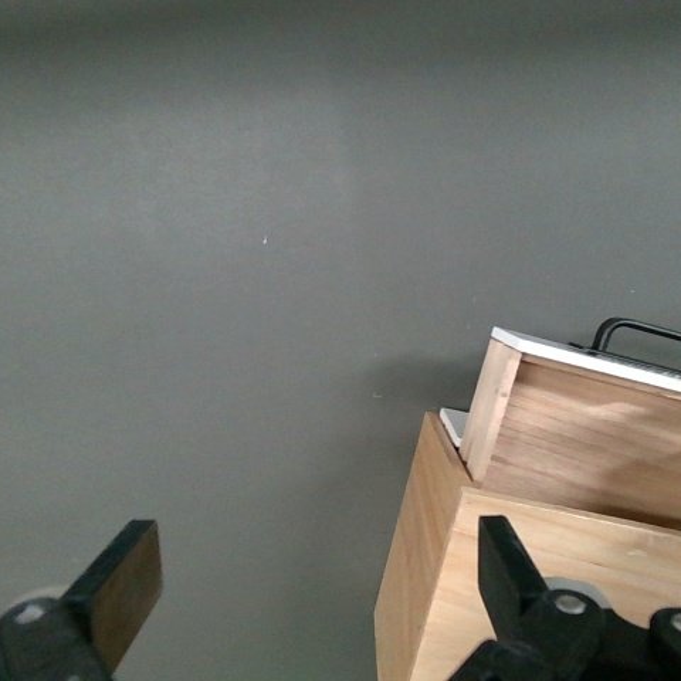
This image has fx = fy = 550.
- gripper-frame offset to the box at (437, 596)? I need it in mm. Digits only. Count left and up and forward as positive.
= -72, -151, 242
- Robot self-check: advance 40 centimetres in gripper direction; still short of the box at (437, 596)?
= No
